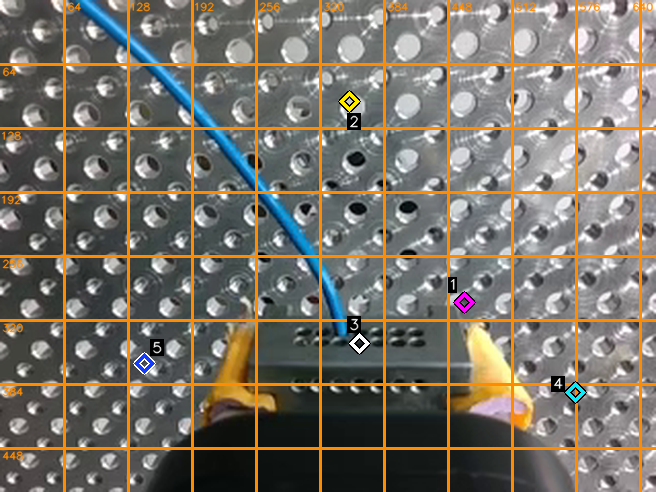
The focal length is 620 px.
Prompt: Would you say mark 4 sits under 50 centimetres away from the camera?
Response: yes

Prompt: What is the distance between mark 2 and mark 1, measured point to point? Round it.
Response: Just about 9 centimetres.

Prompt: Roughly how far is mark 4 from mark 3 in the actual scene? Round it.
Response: Around 18 centimetres, point to point.

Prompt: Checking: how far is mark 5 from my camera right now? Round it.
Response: The depth is 27 centimetres.

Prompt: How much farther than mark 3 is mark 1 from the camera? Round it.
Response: Estimated 13 centimetres.

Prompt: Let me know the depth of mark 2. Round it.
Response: About 23 centimetres from the camera.

